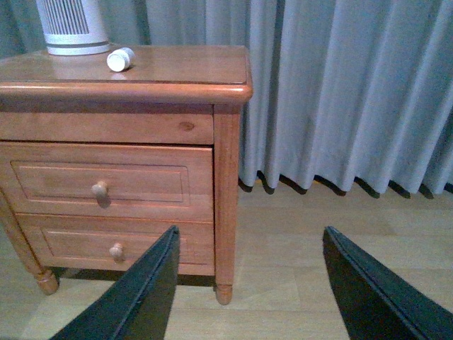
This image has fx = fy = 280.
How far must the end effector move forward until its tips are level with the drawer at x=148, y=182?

~12.9 in.

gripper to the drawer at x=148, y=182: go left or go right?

Left.

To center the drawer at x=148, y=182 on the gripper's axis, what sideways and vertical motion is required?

Left by 5.5 in and down by 7.1 in.

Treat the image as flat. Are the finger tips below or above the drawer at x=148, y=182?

Below.

